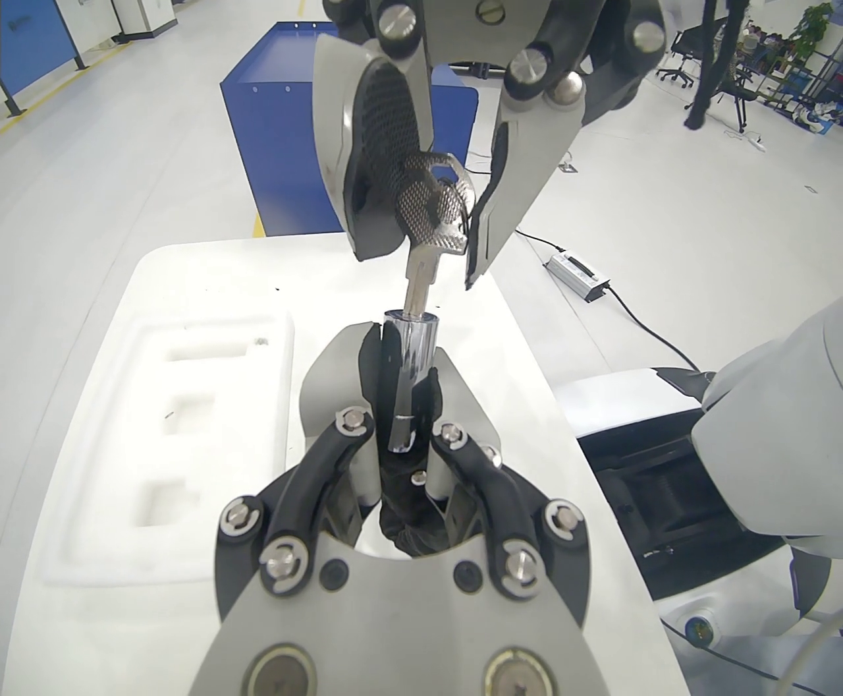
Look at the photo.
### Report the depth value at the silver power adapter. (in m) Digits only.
1.436

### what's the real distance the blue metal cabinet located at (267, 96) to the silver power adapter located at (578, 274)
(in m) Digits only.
1.407

